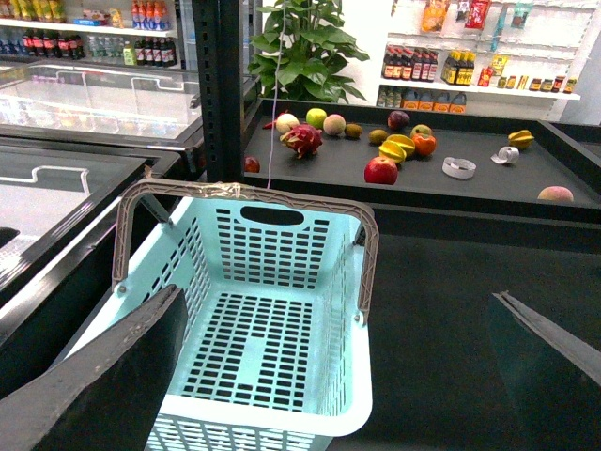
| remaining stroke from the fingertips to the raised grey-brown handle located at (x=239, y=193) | 28.9 centimetres |
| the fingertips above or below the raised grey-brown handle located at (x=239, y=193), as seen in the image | Below |
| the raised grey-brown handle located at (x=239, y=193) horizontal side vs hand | Left |
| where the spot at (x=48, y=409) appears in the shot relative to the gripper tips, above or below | Below |
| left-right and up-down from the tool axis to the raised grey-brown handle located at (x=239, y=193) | 7.2 centimetres to the left, 9.6 centimetres down |
